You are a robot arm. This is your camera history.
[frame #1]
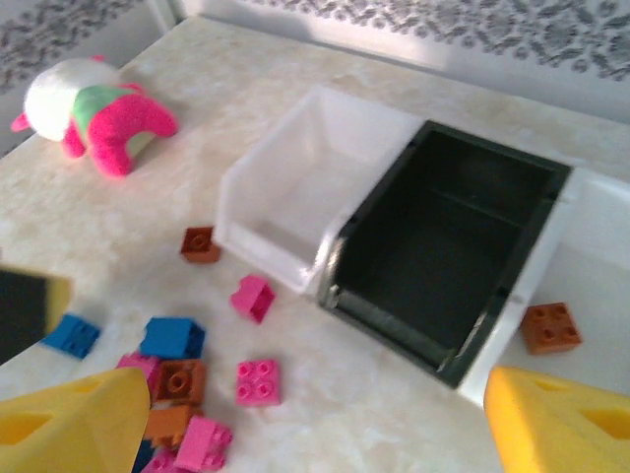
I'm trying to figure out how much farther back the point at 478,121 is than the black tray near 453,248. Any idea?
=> ~83 mm.
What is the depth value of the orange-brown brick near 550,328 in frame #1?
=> ~276 mm.
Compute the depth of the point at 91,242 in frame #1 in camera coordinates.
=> ~426 mm.
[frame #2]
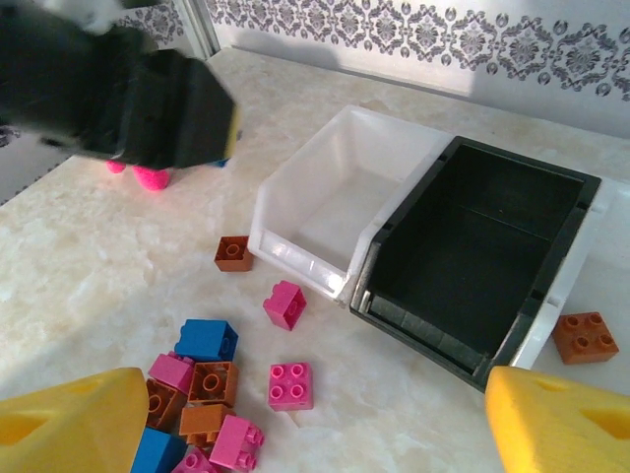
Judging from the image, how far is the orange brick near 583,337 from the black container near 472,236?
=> ~129 mm.
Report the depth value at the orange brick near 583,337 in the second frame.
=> ~277 mm.
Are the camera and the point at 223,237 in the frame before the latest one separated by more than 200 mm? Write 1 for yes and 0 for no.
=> 1
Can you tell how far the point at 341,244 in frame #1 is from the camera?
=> ~288 mm.
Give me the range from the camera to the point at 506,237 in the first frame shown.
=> ~348 mm.
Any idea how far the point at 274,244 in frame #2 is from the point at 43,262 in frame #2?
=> ~304 mm.
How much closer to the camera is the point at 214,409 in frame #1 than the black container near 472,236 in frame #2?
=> 65 mm.
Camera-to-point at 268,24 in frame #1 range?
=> ~608 mm.
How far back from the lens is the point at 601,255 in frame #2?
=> ~328 mm.
